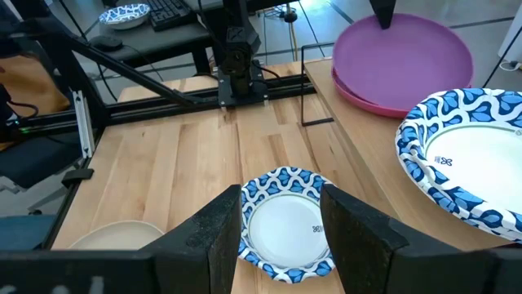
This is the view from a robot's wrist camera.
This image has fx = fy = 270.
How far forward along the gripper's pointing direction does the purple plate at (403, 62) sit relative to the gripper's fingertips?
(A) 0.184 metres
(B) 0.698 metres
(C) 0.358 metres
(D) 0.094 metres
C
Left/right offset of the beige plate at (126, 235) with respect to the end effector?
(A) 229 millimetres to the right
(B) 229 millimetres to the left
B
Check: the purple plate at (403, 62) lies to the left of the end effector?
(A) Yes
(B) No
B
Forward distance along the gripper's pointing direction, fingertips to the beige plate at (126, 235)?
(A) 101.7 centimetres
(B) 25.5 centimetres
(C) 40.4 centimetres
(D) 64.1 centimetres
B
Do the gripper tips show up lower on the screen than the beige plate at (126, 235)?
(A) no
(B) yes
A
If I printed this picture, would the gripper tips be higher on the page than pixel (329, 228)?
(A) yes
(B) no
A
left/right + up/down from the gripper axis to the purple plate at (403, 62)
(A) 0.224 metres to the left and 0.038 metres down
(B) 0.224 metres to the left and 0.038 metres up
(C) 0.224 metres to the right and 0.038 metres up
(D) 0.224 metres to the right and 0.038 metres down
C
